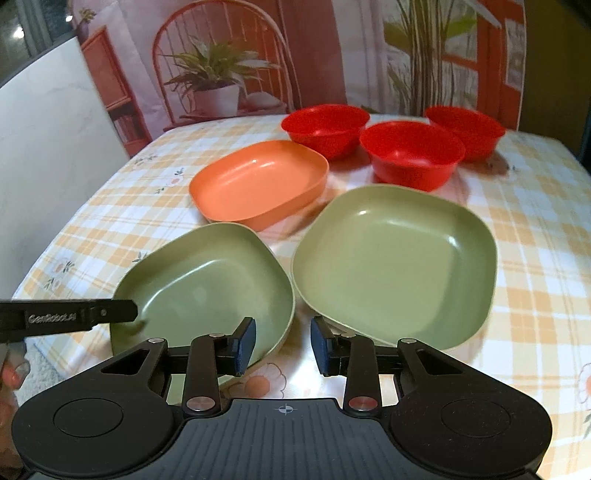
Tell me the distance between the spot at (163, 96) and the spot at (399, 92). [cm] A rough figure will do. Answer in a sentence.
My estimate is 67 centimetres.
Which object, the spot at (277, 171) or the spot at (245, 413), has more distance to the camera? Answer in a sentence.
The spot at (277, 171) lies farther out.
In this picture, how far from the camera is the spot at (163, 96)? [cm] A rough figure will do. Tell me briefly.
Roughly 68 centimetres from the viewpoint.
Give me the depth of the spot at (380, 97). [cm] A rough figure will do. Answer in a sentence.
It's 50 centimetres away.
Along the viewing direction, how far away is the spot at (477, 216)? [cm] A rough figure will do. Answer in a sentence.
It's 19 centimetres away.
How far from the camera would you say the spot at (399, 92) is? [cm] A rough figure will do. Tell me briefly.
Looks like 47 centimetres.
Tell me the distance from the camera to the spot at (135, 219). [cm] A rough figure will do. Tell me briefly.
Approximately 36 centimetres.
Please compute the straight-line distance between the spot at (245, 413) and the spot at (477, 216). [cm] A rough figure will do. Tell me briefly.
Estimated: 23 centimetres.
